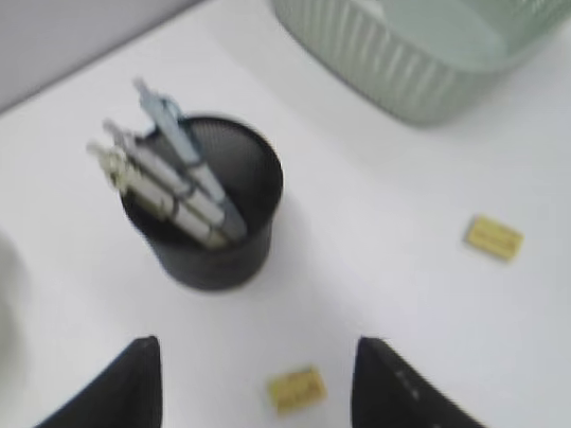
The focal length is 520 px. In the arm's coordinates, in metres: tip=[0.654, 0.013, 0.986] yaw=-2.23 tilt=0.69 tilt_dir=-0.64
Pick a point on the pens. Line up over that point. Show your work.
Pens: at (171, 175)
Spot straight below the gripper: (253, 400)
Error right in the image ≈ -0.042 m
Error up in the image ≈ 0.103 m
Image right, in the arm's axes = (cos(yaw), sin(yaw)) = (cos(-2.23), sin(-2.23)) = (-0.612, -0.790)
Image up, in the arm's axes = (-sin(yaw), cos(yaw)) = (0.790, -0.612)
Move = error right × image right + error up × image up = -0.042 × (-0.612, -0.790) + 0.103 × (0.790, -0.612) = (0.107, -0.030) m
New position = tip + move = (0.654, 0.013) + (0.107, -0.030) = (0.761, -0.017) m
Distance to move = √(0.107² + (-0.030)²) = 0.111 m
Lined up before the move (within 0.02 m)? 0.111 ≥ 0.02, so no
